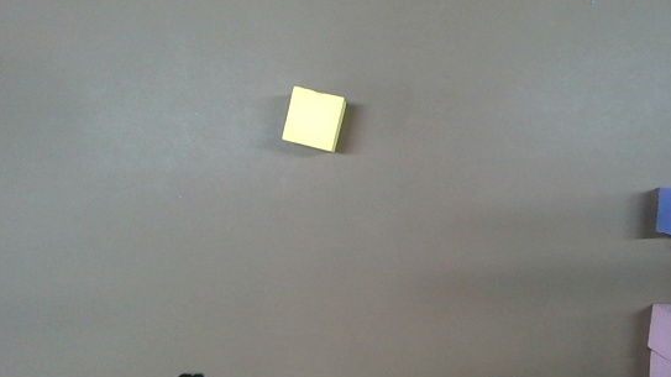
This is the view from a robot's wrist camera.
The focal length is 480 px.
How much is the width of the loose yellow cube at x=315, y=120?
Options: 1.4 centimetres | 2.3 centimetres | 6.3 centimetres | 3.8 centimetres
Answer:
6.3 centimetres
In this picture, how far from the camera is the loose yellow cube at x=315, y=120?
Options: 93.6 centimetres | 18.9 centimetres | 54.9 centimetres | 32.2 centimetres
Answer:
54.9 centimetres
